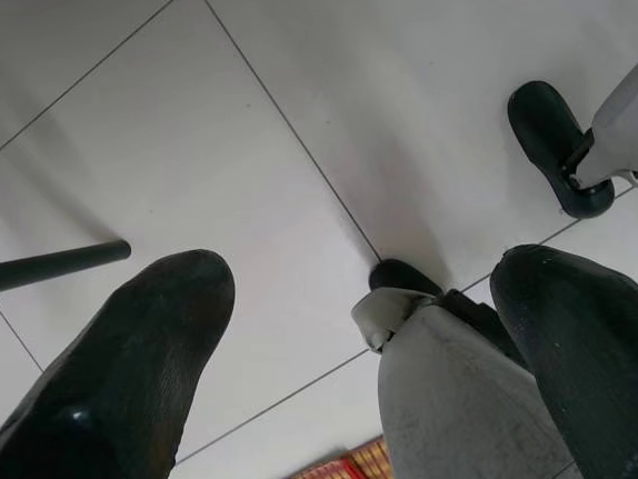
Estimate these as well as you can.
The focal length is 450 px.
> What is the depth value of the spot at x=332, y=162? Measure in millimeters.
around 617 mm
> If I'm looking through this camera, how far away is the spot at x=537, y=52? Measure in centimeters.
around 57.7 cm
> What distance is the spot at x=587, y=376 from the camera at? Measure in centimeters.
around 6.7 cm
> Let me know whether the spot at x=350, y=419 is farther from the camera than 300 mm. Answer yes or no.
yes
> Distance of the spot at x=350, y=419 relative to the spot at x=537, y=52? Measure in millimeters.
around 553 mm
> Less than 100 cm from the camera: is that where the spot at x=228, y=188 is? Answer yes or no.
yes
